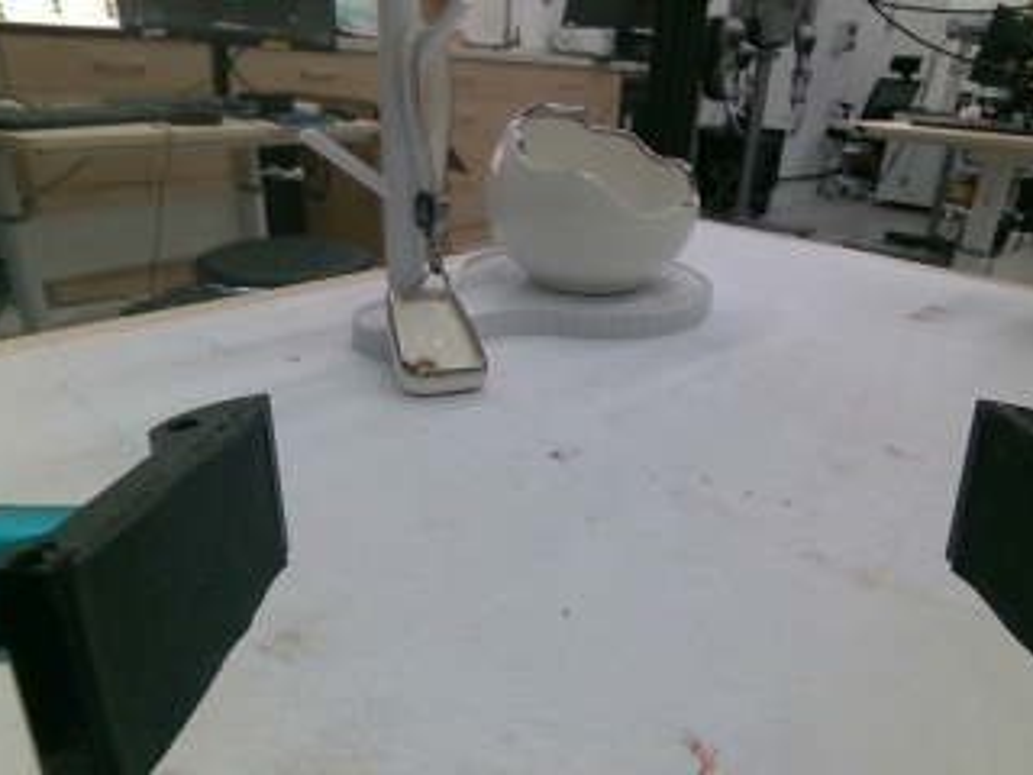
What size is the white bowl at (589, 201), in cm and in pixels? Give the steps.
Actual span ≈ 12.3 cm
Edges: (492, 162), (677, 255)
Apparent span = √((677 - 492)² + (255 - 162)²) = 207 px
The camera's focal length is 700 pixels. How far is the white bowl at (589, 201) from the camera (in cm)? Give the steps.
Depth = focal length · actual span / apparent span = 700 · 12.3 / 207 = 41.6 cm
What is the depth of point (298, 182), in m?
2.10
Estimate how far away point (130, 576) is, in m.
0.06
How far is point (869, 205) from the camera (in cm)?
459.0
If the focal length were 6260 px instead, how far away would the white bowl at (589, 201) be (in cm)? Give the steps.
Depth = focal length · actual span / apparent span = 6260 · 12.3 / 207 = 372.0 cm
